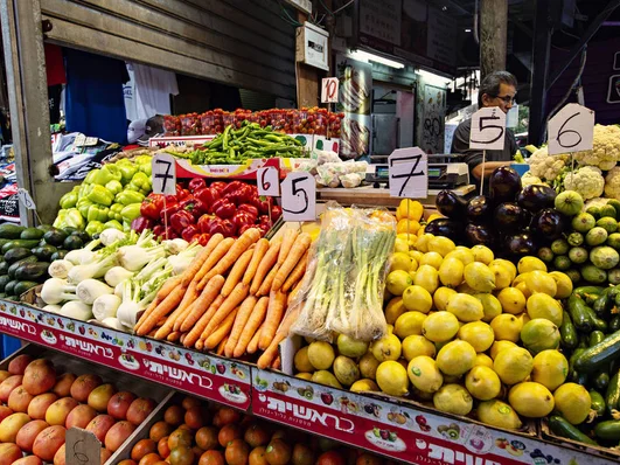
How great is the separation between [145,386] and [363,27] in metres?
8.29

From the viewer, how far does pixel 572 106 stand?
1893 mm

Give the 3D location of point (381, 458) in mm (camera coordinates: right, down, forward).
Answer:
(286, 907, 1747)

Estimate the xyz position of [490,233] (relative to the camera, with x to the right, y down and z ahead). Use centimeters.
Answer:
(79, 0, 189)

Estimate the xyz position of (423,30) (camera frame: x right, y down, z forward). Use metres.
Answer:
(2.90, -5.16, 11.14)

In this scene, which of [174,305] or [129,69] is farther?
[129,69]

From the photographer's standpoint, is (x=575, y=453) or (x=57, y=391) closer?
(x=575, y=453)

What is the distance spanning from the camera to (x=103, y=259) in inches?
95.5

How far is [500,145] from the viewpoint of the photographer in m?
2.12

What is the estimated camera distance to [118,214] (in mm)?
3685

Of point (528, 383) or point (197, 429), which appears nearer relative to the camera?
point (528, 383)

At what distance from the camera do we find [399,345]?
4.65 feet

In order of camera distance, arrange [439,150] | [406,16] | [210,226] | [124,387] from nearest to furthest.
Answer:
1. [124,387]
2. [210,226]
3. [406,16]
4. [439,150]

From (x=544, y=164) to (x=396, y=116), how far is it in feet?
31.8

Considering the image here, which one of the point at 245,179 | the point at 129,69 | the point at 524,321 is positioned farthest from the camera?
the point at 129,69

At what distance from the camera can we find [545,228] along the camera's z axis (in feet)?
5.70

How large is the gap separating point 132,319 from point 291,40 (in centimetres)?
855

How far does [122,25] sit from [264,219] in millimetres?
3090

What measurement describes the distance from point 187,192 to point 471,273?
2.66 metres

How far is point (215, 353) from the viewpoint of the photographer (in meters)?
1.73

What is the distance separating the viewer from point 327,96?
5.43 m

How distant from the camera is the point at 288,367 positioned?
5.04ft

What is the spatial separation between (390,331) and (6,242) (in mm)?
2715
